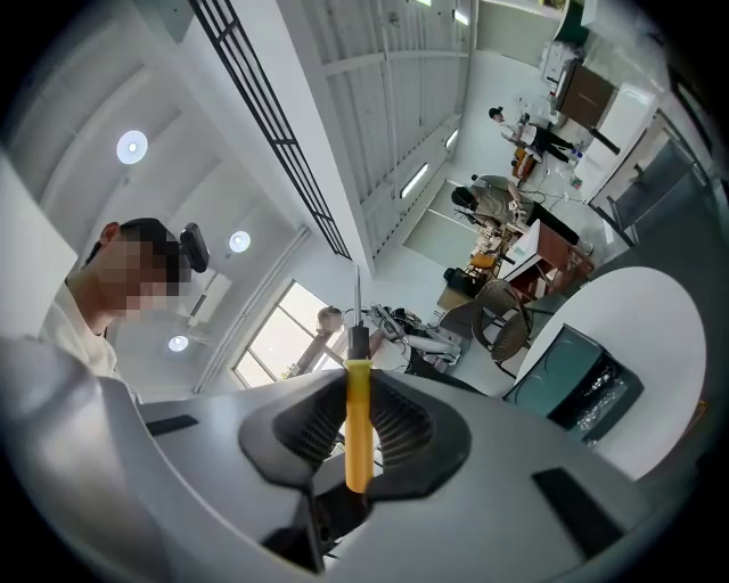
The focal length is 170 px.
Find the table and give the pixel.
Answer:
(649, 331)

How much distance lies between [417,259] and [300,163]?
354.4cm

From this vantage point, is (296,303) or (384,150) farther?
(296,303)

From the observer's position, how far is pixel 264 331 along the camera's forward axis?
4.939 metres

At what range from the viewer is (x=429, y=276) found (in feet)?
13.962

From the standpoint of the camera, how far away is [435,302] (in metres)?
3.979

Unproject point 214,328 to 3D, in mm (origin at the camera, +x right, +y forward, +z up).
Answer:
(-4570, 4358, -1325)

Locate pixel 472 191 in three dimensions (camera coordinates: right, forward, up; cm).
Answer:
(105.2, 134.0, 89.4)

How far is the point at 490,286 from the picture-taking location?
1131 mm

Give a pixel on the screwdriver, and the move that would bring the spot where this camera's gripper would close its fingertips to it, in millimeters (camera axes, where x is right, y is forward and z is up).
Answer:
[355,421], offset (4, -9, -38)

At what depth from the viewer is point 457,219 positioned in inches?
186.81

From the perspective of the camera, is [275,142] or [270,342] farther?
[270,342]

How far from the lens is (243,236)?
3.891 meters

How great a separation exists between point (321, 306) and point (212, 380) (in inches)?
185.37

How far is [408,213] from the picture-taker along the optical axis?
193.23 inches

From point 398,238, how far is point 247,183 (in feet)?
13.692

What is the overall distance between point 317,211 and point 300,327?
10.546ft

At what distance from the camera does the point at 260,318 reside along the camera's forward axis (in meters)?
5.010
